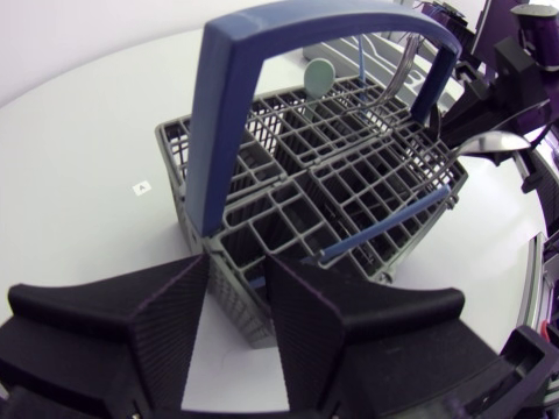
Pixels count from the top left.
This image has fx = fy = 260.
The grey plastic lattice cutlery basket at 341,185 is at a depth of 18 centimetres.
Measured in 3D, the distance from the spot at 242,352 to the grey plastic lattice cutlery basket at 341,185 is 15 centimetres.
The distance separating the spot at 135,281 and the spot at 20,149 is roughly 38 centimetres.
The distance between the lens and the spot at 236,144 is 8 centimetres.
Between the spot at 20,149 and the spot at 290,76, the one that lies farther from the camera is the spot at 290,76.
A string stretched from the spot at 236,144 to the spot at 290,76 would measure 42 centimetres.
